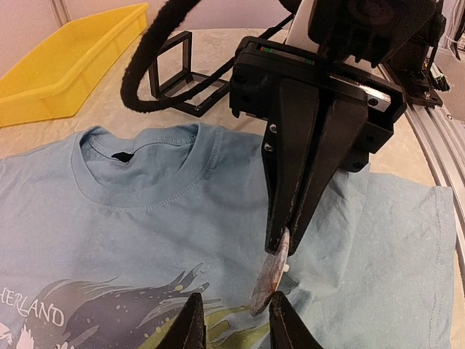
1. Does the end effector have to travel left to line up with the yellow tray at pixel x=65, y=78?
yes
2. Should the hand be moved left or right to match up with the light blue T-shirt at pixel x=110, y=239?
I'd say left.
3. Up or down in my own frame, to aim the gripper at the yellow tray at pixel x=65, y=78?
Move the gripper up.
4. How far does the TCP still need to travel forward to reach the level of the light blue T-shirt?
8.8 cm.
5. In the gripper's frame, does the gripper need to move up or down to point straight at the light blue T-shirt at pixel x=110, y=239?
Move the gripper down.
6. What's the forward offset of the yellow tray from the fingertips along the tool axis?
Still 23.7 cm.
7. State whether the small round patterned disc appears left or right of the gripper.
I'd say right.
